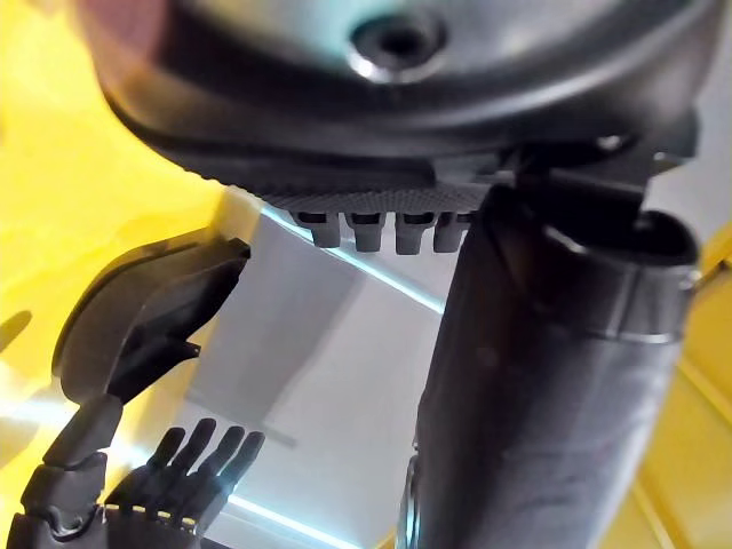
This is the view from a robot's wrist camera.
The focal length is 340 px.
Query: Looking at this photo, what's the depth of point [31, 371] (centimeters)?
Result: 20 cm
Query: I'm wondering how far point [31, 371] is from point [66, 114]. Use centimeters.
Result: 16 cm
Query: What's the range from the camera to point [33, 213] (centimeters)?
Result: 15 cm
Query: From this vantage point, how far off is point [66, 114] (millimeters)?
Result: 145 mm
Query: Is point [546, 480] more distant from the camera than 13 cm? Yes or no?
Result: No
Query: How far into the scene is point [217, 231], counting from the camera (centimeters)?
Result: 42 cm
